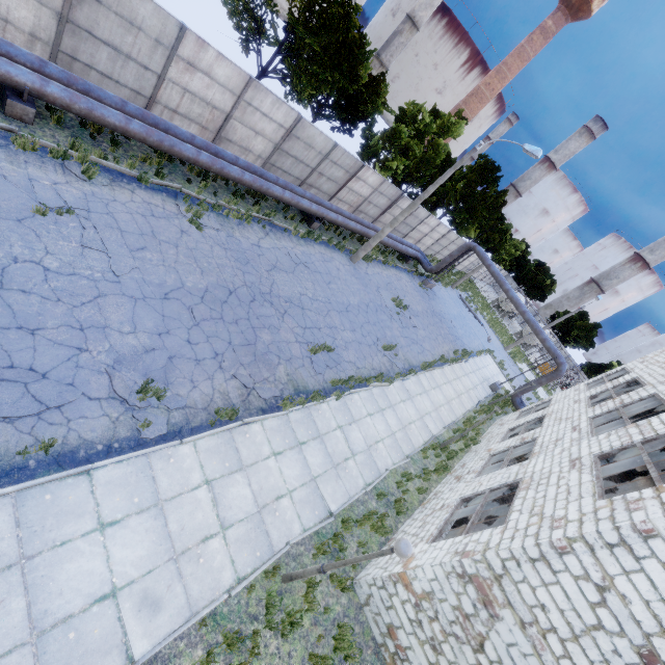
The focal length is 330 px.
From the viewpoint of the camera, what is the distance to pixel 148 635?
5.28 m

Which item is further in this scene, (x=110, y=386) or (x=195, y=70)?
(x=195, y=70)

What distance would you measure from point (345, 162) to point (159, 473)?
18.8 m

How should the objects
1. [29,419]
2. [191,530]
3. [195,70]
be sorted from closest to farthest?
[29,419] < [191,530] < [195,70]

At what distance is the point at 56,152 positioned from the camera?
9.07 m

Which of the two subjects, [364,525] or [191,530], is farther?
[364,525]

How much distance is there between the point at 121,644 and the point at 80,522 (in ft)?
6.34

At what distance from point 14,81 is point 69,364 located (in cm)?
762

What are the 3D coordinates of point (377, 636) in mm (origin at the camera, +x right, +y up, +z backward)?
(1085, -7298, -7984)

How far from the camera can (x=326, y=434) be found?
10.7 metres

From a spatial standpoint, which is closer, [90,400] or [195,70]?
[90,400]

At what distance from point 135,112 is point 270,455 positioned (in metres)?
11.8

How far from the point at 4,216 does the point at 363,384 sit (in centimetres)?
1168

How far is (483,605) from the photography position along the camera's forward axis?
6555 mm

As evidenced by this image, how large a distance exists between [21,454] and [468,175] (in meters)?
38.0

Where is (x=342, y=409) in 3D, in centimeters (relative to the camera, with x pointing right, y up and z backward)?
(35, -278, -1193)

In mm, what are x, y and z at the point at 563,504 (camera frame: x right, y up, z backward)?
(4783, -3558, -6879)

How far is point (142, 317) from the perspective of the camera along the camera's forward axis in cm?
840

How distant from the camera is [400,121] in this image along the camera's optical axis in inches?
929

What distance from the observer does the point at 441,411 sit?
1759cm

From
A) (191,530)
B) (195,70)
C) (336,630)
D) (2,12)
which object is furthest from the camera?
(195,70)

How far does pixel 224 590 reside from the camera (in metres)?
6.41

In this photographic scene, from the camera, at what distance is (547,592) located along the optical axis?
592 centimetres
